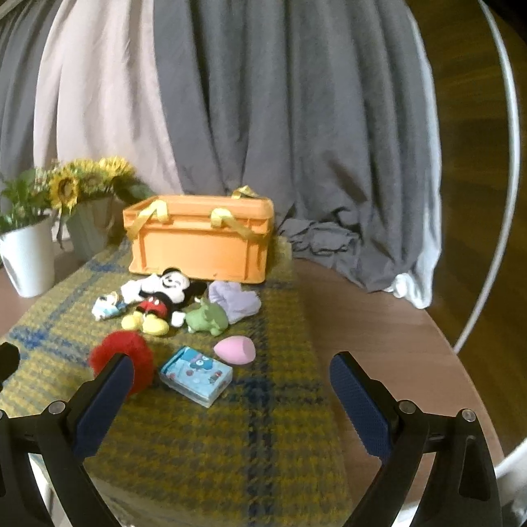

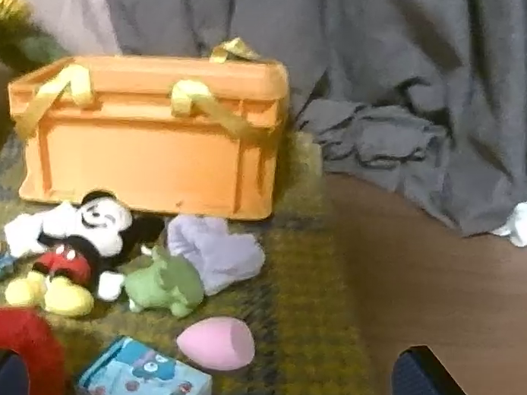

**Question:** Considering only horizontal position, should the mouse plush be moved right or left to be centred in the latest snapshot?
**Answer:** right

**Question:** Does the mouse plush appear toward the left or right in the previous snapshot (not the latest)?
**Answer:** left

